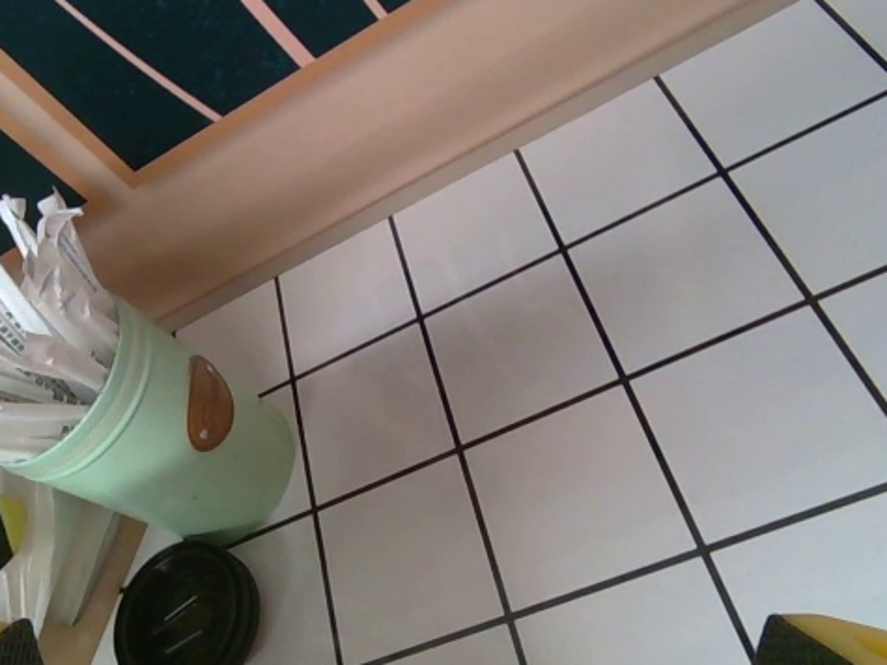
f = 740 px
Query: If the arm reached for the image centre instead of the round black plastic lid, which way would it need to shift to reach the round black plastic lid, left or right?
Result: left
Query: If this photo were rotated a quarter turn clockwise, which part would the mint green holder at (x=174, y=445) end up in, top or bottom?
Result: top
